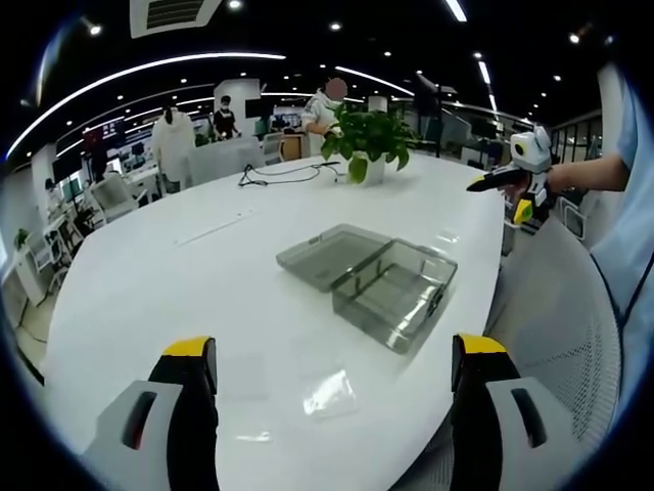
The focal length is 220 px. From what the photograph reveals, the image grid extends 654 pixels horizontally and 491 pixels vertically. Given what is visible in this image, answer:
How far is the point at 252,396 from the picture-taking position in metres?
0.172

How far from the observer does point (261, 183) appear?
806 millimetres

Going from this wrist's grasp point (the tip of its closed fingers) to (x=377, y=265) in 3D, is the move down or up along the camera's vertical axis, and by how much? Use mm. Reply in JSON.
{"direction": "up", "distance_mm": 26}

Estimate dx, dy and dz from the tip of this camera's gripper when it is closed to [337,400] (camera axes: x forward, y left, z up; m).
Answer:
(0.059, -0.002, -0.097)

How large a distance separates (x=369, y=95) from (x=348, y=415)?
5.956 metres

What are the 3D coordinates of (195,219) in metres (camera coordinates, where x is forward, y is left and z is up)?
(0.549, 0.407, 0.075)

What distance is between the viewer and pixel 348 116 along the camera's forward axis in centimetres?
68.8

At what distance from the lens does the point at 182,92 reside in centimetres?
350.7

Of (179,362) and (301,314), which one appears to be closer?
(179,362)

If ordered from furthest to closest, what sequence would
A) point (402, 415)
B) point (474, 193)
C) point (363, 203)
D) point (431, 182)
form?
point (431, 182), point (474, 193), point (363, 203), point (402, 415)

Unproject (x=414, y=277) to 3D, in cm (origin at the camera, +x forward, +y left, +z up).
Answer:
(33.4, -13.5, -5.5)

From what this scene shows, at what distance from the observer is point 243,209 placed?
60.0 cm

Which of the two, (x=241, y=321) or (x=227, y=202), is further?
(x=227, y=202)

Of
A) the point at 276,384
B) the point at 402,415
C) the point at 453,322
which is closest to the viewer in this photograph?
the point at 402,415

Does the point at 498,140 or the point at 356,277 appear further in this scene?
the point at 498,140

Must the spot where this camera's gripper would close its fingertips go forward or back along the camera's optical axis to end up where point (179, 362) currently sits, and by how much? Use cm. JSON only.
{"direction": "back", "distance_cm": 5.1}

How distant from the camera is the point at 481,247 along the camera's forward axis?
1.354ft

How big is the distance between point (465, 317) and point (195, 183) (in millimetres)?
1191

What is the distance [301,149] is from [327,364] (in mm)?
5023

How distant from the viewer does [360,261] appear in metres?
0.332

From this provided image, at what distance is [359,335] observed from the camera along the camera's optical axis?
247 mm

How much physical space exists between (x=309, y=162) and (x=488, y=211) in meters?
0.986

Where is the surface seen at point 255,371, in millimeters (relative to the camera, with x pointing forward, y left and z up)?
(199, 85, -141)

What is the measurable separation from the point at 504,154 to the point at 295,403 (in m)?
5.683

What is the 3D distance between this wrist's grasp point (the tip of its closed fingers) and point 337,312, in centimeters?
16.3

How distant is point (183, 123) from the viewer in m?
1.578

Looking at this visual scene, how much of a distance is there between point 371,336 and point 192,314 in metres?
0.256
